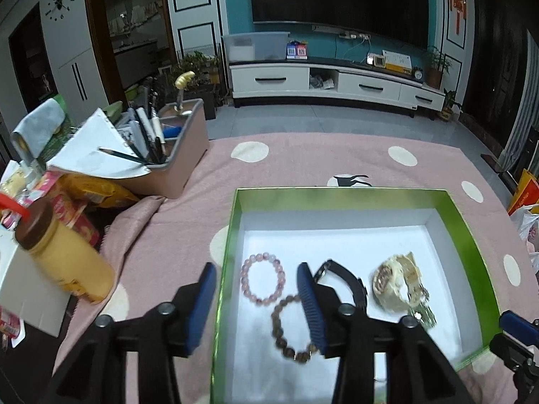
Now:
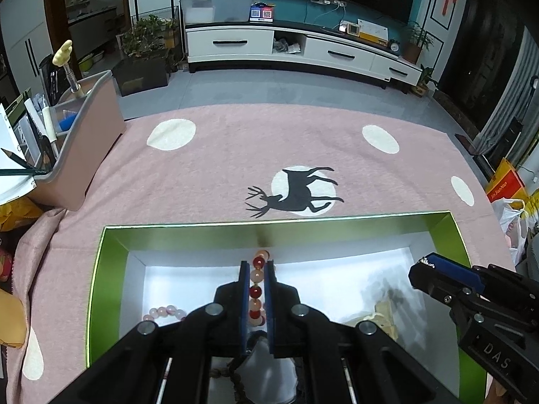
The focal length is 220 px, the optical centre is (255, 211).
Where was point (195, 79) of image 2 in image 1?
[240, 113]
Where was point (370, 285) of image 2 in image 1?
[399, 246]
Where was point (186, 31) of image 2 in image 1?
[230, 68]
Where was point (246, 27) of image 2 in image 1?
[284, 64]
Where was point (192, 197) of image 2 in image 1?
hidden
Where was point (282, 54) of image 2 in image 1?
[318, 90]
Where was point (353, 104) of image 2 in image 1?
[385, 134]
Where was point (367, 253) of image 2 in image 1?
[395, 226]
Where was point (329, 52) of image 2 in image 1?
[360, 85]
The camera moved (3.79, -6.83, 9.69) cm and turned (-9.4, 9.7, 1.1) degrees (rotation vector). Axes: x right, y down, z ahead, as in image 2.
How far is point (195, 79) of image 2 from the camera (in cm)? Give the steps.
In image 1: (240, 113)
Lens distortion: too large to triangulate
Depth by eye ≈ 129.7 cm
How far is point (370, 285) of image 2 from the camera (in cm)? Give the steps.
In image 1: (399, 246)
Lens distortion: too large to triangulate
Depth by eye ≈ 17.6 cm
